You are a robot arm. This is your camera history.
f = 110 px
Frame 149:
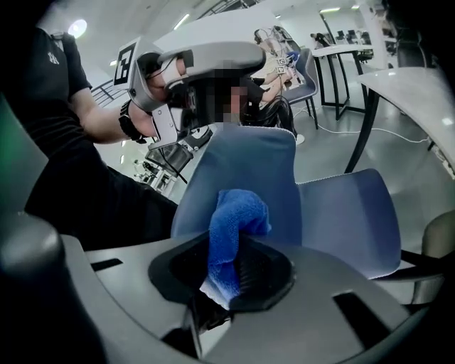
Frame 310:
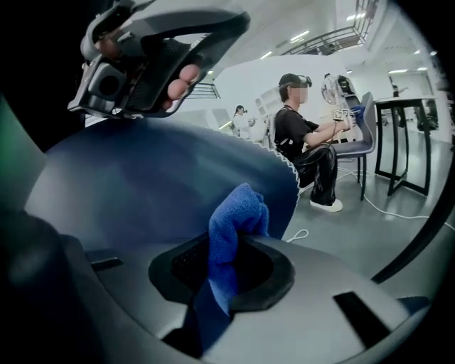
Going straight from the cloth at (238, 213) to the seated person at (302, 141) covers 88.8 centimetres.
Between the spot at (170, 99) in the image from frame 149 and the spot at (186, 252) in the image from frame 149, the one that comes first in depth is the spot at (186, 252) in the image from frame 149.
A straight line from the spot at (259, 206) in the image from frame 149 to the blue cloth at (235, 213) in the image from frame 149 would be 2.5 centimetres long.
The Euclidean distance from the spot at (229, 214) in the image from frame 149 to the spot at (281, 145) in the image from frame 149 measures 28.6 centimetres.
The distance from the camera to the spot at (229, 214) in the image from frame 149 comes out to 9.1 centimetres.
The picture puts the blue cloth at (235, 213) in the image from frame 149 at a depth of 9.2 centimetres.
